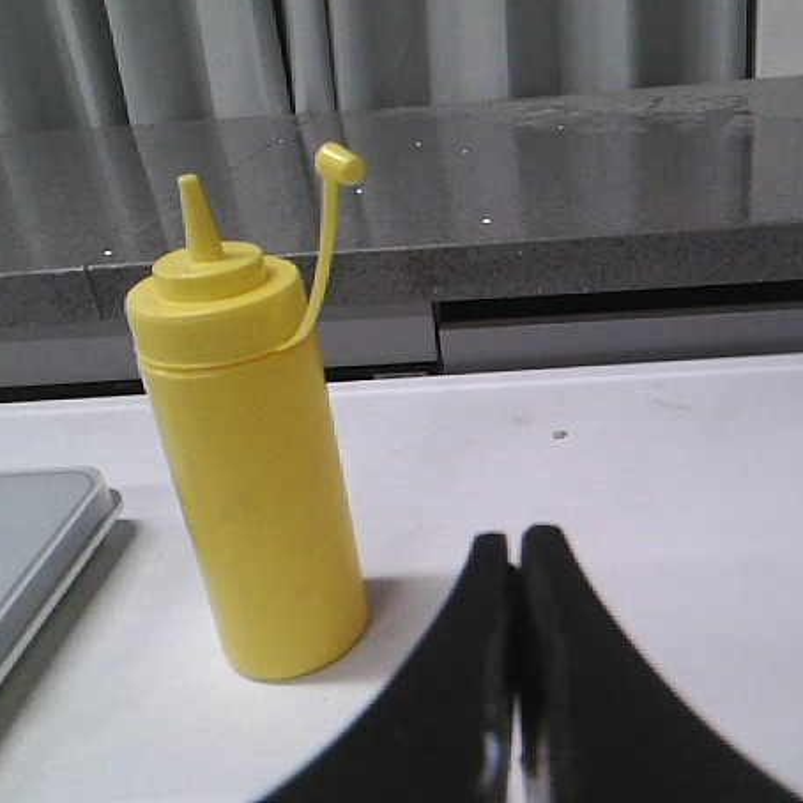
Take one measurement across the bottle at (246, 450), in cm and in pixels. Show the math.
Physical span ≈ 17.8 cm
Endpoints: (245, 243), (248, 677)
Span in pixels = √((248 - 245)² + (677 - 243)²) = 434 px
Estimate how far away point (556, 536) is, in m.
0.108
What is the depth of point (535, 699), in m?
0.088
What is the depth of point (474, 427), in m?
0.544
